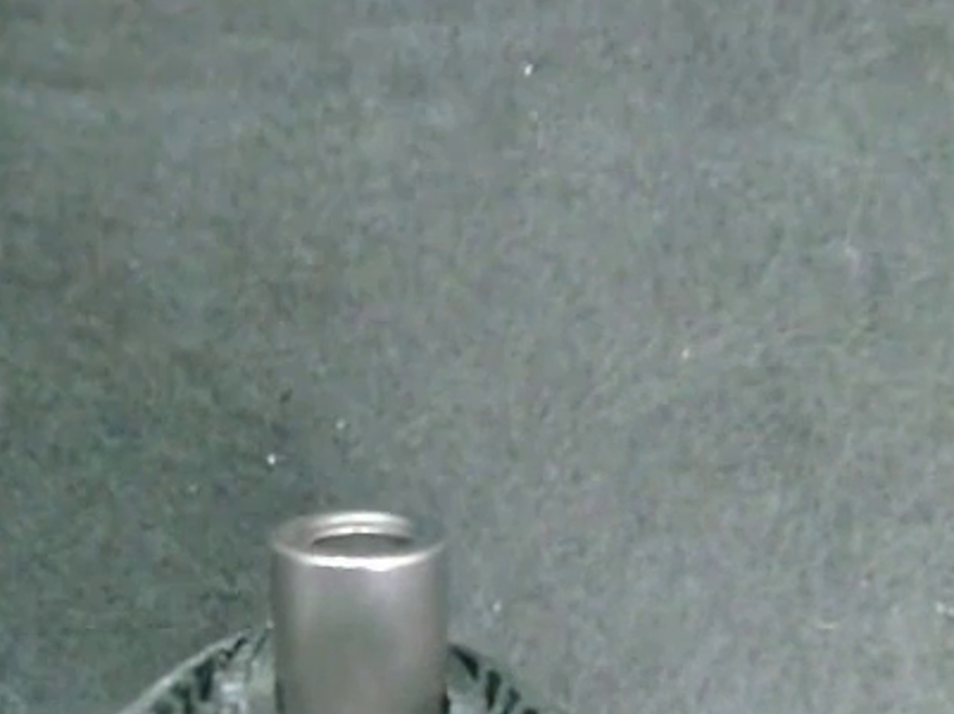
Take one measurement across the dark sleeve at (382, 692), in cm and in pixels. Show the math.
Actual span: about 1.8 cm
Opposite edges: (277, 696), (446, 690)
Apparent span = sqrt((446 - 277)^2 + (696 - 690)^2) = 169 px
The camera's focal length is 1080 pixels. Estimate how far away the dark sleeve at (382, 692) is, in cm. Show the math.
Distance = focal length * actual span / apparent span = 1080 * 1.8 / 169 = 11.5 cm
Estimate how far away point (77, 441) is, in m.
0.16
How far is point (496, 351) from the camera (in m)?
0.15
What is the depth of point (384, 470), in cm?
15.7
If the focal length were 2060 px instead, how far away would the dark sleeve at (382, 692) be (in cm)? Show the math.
Distance = focal length * actual span / apparent span = 2060 * 1.8 / 169 = 21.9 cm
